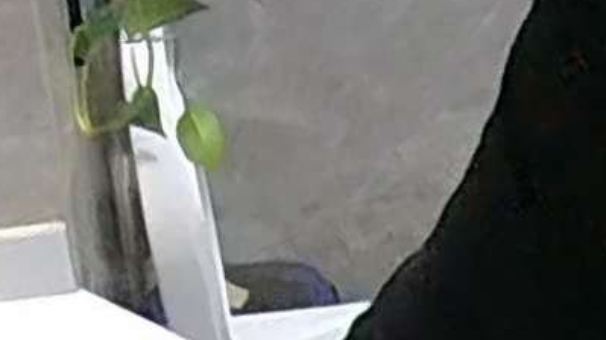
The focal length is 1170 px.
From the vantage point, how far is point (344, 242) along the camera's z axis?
1.749m

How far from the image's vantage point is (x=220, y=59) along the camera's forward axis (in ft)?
5.254

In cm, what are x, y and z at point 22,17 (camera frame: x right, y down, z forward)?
(-17.1, -9.3, 69.6)

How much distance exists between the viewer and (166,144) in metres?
0.994

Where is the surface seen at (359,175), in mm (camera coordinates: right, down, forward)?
(81, 7, 1720)

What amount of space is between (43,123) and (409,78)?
39.36 inches

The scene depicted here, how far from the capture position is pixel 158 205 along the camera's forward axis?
103.8 centimetres

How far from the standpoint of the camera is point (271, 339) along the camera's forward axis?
4.650 ft

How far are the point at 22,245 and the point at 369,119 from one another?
38.69 inches

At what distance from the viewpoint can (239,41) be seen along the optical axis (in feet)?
5.230

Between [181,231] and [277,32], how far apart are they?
59.5 centimetres

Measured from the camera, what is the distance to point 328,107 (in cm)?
167.2

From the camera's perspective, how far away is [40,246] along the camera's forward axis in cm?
75.6

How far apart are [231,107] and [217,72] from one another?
5.8 centimetres

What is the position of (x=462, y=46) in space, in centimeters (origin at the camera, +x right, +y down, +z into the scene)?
(22.4, -17.5, 166.8)

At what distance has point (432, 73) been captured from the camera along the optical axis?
1674mm
